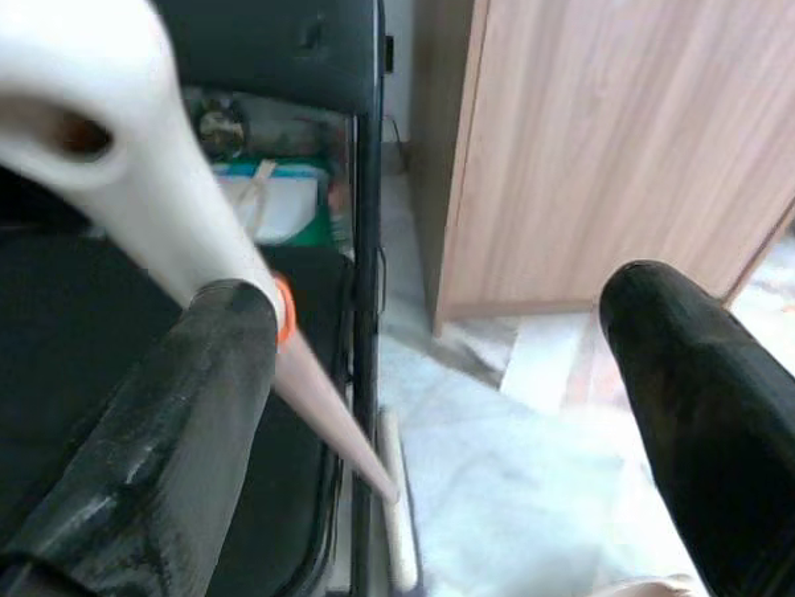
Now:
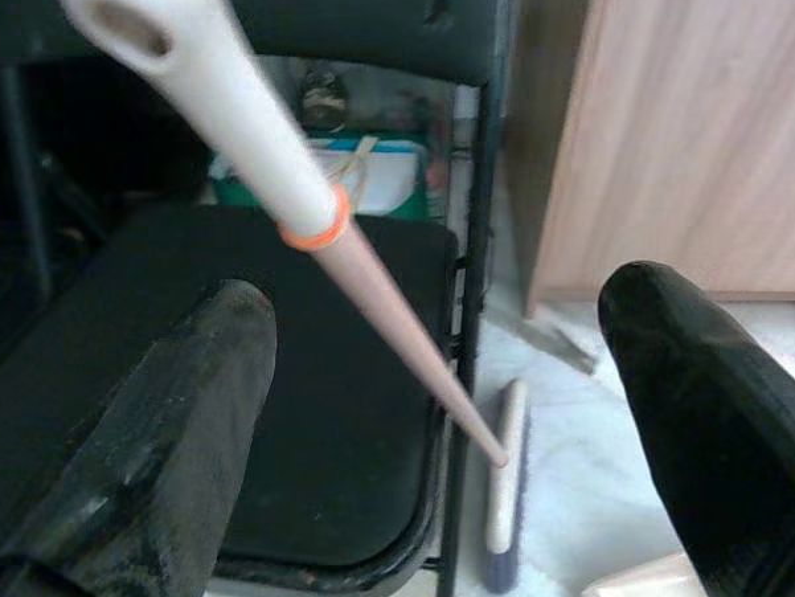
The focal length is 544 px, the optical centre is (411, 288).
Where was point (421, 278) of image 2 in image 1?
[315, 309]
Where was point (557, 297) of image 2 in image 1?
[462, 314]
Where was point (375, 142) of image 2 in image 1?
[273, 167]
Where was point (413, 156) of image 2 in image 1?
[314, 180]
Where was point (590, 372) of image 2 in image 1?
[497, 386]
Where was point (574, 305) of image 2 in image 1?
[479, 321]
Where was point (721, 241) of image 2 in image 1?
[606, 255]
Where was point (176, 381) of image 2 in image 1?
on the gripper
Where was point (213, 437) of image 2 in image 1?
on the gripper
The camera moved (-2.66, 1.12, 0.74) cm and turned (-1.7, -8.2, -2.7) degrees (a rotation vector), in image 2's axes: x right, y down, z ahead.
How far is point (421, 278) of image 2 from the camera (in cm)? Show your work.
In image 1: (315, 309)
Lens distortion: small
With the camera's turn undone = (315, 309) rotated by (1.7, 8.2, 2.7) degrees = (393, 290)
Disparity in x = 393 − 421 = -28 px
Pixels from centre = 393 − 411 = -18 px
Depth = (focal length × move right − pixels from centre × move ahead) ÷ disparity = (544 × (-2.66) − (-18) × 0.74) ÷ (-28) = (-1447.04 − (-13.32)) ÷ (-28) = -1433.72 ÷ (-28) = 51.2 cm
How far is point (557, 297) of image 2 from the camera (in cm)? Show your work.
In image 1: (462, 314)
Lens distortion: small
With the camera's turn undone = (462, 314) rotated by (1.7, 8.2, 2.7) degrees = (541, 303)
Disparity in x = 541 − 557 = -16 px
Pixels from centre = 541 − 411 = 130 px
Depth = (focal length × move right − pixels from centre × move ahead) ÷ disparity = (544 × (-2.66) − 130 × 0.74) ÷ (-16) = (-1447.04 − 96.2) ÷ (-16) = -1543.24 ÷ (-16) = 96.5 cm
